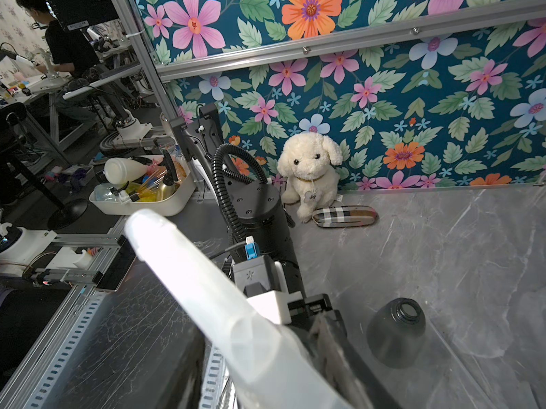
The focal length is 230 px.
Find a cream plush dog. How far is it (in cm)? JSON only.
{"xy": [312, 151], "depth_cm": 55.1}
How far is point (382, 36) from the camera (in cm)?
45.4
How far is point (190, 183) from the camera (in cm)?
80.5
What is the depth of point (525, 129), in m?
0.551
